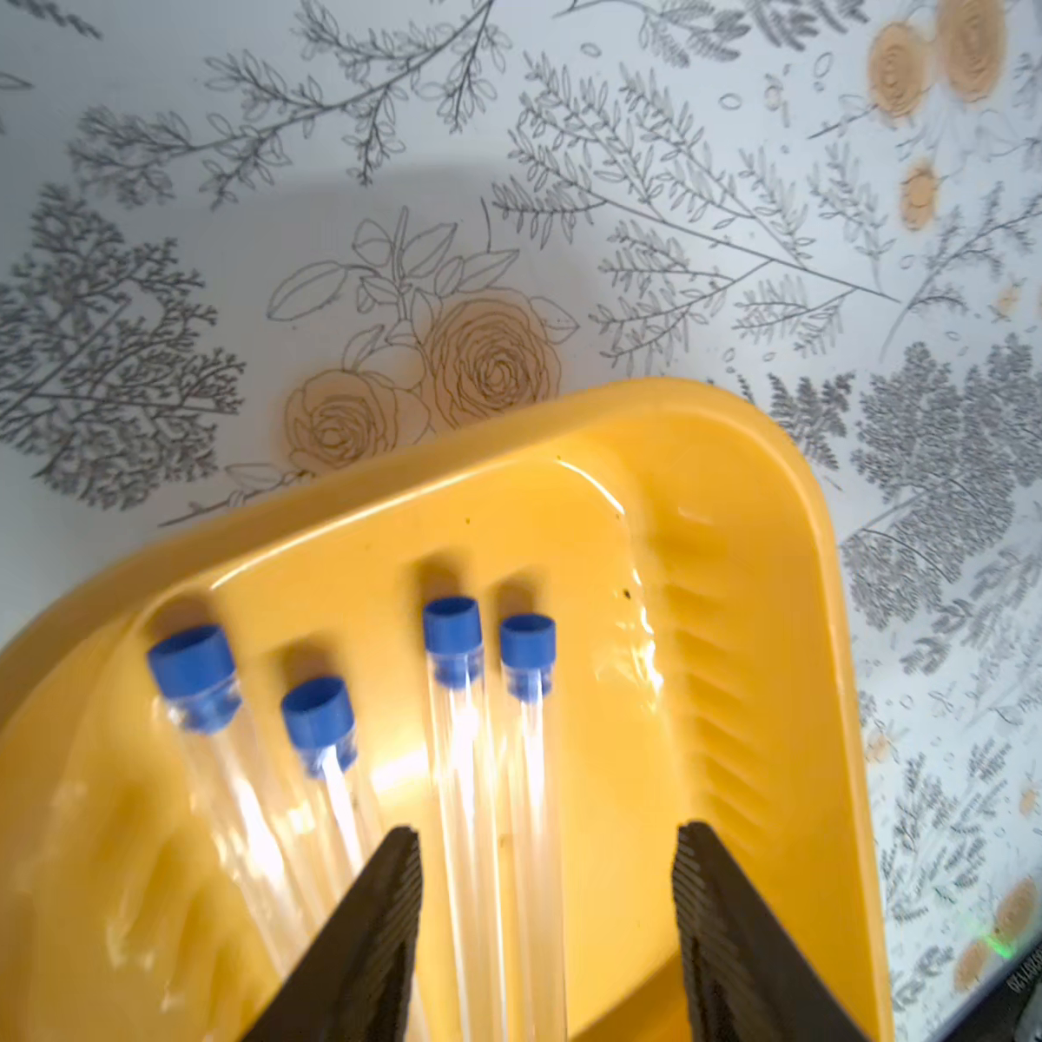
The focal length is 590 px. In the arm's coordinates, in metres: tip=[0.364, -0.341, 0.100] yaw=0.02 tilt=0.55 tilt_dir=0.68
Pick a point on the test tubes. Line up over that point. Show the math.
Test tubes: at (452, 722)
Going straight down, the gripper lands at: (427, 680)
Gap right in the image ≈ 0.008 m
Gap up in the image ≈ -0.014 m
Image right, in the arm's axes = (cos(yaw), sin(yaw)) = (cos(0.02), sin(0.02)) = (1.000, 0.020)
Image up, in the arm's axes = (-sin(yaw), cos(yaw)) = (-0.020, 1.000)
Move = gap right × image right + gap up × image up = 0.008 × (1.000, 0.020) + (-0.014) × (-0.020, 1.000) = (0.008, -0.014) m
Goal = tip + move = (0.364, -0.341) + (0.008, -0.014) = (0.372, -0.355) m
Length of the move = √(0.008² + (-0.014)²) = 0.016 m
Lined up to begin with (within 0.02 m)? 0.016 < 0.02, so yes
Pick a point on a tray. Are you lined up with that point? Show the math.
Tray: at (719, 650)
Going straight down, the gripper lands at: (427, 680)
Gap right in the image ≈ 0.079 m
Gap up in the image ≈ 0.003 m
Image right, in the arm's axes = (cos(yaw), sin(yaw)) = (cos(0.02), sin(0.02)) = (1.000, 0.020)
Image up, in the arm's axes = (-sin(yaw), cos(yaw)) = (-0.020, 1.000)
Move = gap right × image right + gap up × image up = 0.079 × (1.000, 0.020) + 0.003 × (-0.020, 1.000) = (0.079, 0.005) m
Goal = tip + move = (0.364, -0.341) + (0.079, 0.005) = (0.443, -0.336) m
Length of the move = √(0.079² + 0.005²) = 0.079 m
Lined up (within 0.02 m)? 0.079 ≥ 0.02, so no
